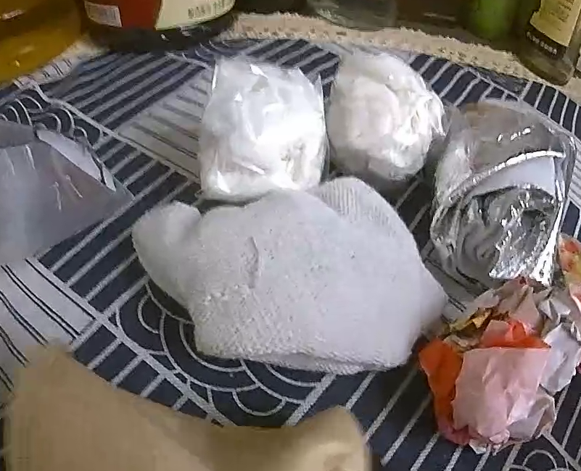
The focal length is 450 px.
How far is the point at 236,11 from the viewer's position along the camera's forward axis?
0.916 ft

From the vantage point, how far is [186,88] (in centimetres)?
23.4

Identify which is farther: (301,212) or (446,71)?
(446,71)

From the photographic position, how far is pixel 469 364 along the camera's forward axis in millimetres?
121

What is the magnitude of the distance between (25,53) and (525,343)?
0.29 meters

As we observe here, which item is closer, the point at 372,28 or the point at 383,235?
the point at 383,235

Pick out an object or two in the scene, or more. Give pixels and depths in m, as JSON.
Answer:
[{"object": "red-and-pink wrapper", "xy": [511, 365], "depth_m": 0.111}, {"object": "foil bag", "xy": [500, 206], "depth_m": 0.147}, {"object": "white rag", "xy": [293, 278], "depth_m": 0.125}]

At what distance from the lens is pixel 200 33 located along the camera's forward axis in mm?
258

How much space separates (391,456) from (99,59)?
0.868 feet

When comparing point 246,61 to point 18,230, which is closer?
point 18,230

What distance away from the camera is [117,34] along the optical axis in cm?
24.3

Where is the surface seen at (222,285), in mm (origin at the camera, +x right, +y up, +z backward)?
(-19, -14, -123)

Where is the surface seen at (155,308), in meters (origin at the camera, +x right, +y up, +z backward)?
(-0.048, -0.026, -0.154)

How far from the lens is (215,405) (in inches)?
5.36

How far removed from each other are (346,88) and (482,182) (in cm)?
6.3

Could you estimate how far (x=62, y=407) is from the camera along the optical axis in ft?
0.25

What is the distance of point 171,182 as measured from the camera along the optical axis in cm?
19.1

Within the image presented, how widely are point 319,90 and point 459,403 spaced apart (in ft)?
0.39
